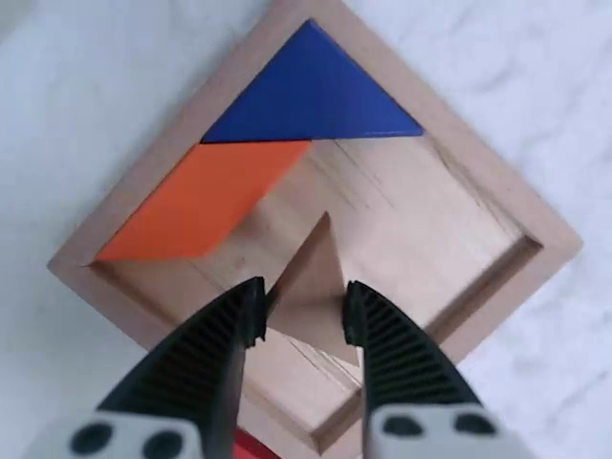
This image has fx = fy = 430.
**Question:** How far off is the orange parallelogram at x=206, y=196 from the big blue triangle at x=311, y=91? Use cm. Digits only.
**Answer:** 4.5

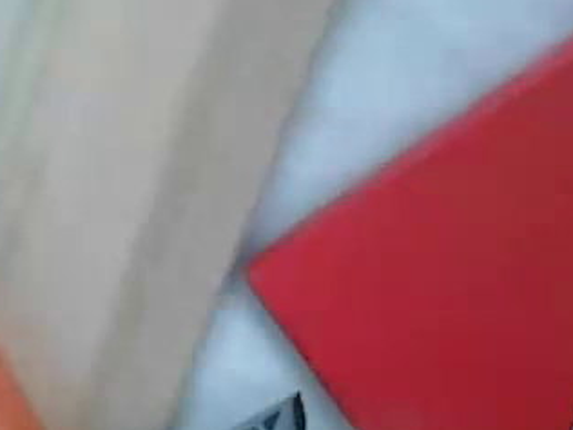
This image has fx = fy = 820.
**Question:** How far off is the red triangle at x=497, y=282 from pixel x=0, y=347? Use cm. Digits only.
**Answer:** 7.3

